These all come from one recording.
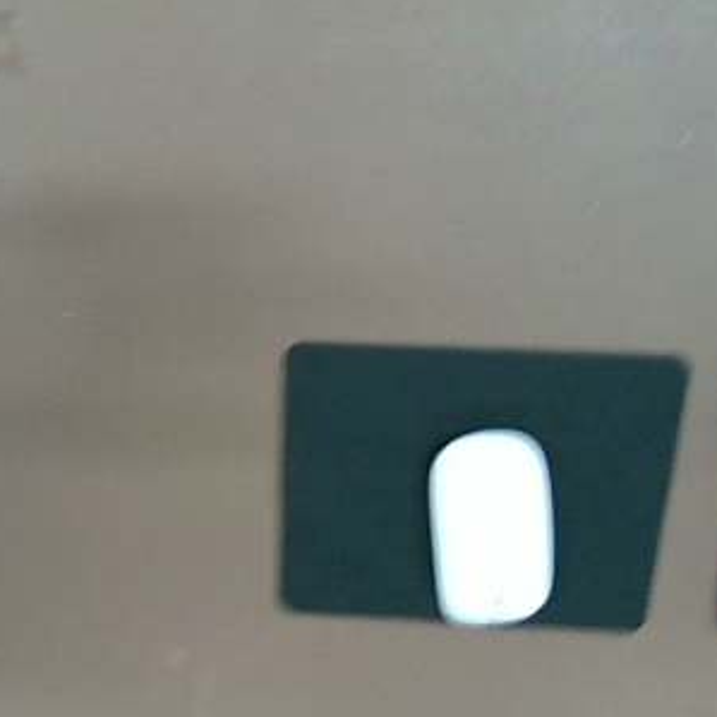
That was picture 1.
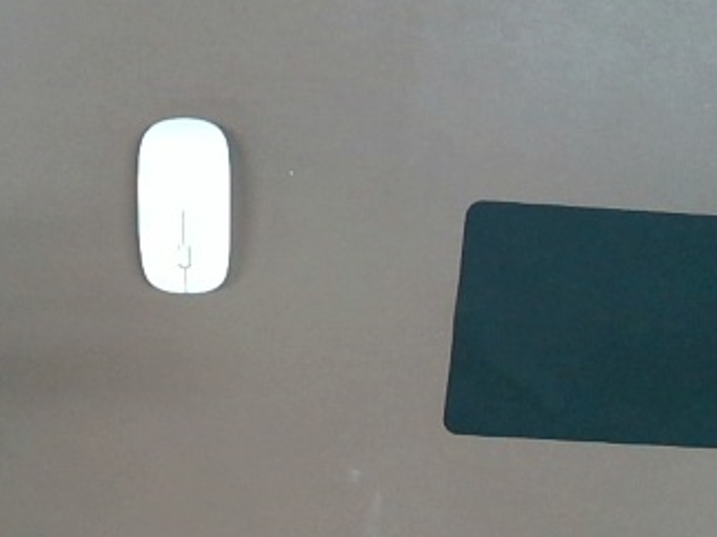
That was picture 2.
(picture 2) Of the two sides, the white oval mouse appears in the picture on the left.
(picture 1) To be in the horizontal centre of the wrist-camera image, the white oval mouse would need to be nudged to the left.
